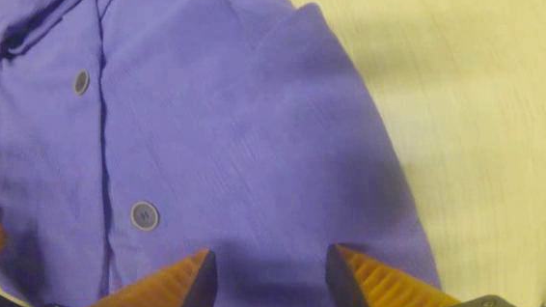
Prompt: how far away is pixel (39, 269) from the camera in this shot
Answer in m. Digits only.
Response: 0.195

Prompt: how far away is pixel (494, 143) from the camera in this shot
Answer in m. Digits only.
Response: 0.143

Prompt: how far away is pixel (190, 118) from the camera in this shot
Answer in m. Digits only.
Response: 0.180

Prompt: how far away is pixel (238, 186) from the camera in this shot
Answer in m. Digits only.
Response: 0.167

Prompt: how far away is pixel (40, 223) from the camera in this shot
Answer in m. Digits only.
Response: 0.200

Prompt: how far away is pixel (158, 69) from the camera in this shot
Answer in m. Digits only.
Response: 0.188

